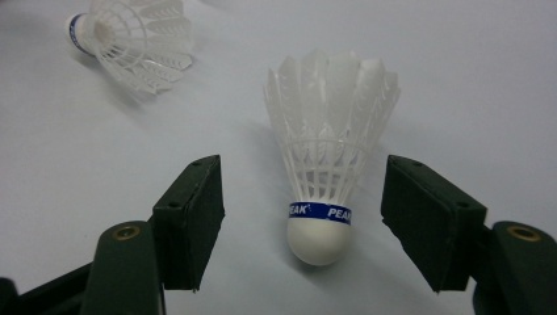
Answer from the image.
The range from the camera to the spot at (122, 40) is 20.3cm.
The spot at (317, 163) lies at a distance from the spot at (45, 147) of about 14.8cm.
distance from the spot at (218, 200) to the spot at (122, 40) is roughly 17.3cm
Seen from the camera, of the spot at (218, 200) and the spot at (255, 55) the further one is the spot at (255, 55).
